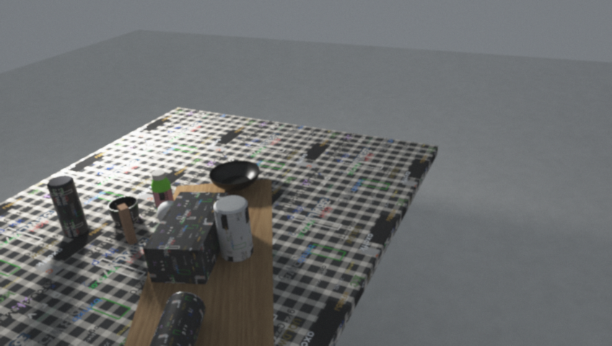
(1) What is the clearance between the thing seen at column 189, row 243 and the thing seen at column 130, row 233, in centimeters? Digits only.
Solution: 8
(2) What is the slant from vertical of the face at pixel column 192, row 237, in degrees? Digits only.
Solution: 90
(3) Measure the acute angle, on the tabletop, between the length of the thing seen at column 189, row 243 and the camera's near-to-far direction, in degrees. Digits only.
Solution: 8
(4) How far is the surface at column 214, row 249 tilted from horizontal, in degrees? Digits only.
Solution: 90
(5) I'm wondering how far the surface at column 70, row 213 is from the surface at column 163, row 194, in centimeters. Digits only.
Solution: 20
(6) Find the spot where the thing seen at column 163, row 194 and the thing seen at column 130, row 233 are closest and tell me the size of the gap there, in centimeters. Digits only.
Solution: 10
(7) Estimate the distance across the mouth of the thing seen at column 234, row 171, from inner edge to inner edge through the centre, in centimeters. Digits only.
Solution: 12
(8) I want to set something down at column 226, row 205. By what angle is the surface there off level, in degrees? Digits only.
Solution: 0
